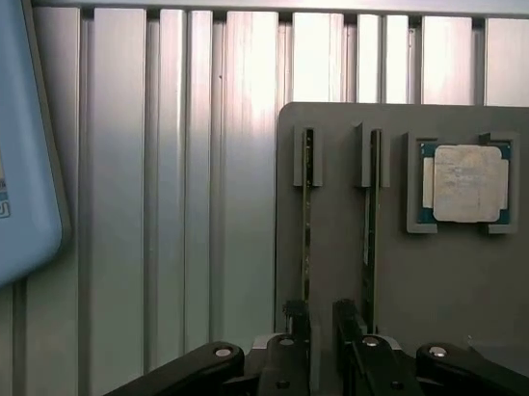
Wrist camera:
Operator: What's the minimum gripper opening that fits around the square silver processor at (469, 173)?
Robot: 4.7 centimeters
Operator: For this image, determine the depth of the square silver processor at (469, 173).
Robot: 21.1 centimeters
